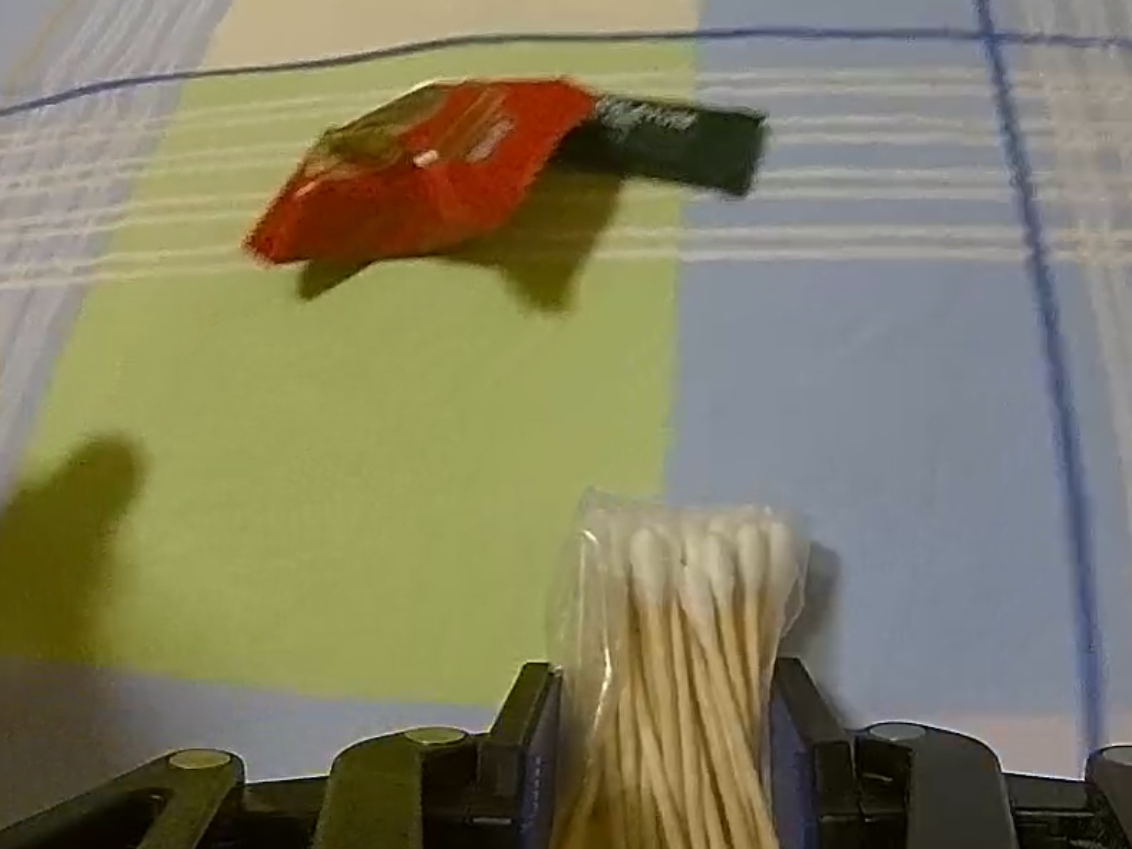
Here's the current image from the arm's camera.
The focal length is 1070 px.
(1) Could you tell me how far apart the cotton swab pack near 687,717 and the red packet near 422,172 really are?
Solution: Approx. 12.0 cm
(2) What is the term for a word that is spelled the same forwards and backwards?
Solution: Such a word is called a palindrome.
(3) The red packet near 422,172 — real length?
Solution: Approx. 7.9 cm
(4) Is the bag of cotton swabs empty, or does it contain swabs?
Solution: The bag contains many cotton swabs.
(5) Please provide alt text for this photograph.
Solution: A black gripper holds a clear bag of cotton swabs above a checked cloth on which a red and dark green item rests.
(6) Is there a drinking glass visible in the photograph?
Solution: No, there is not.
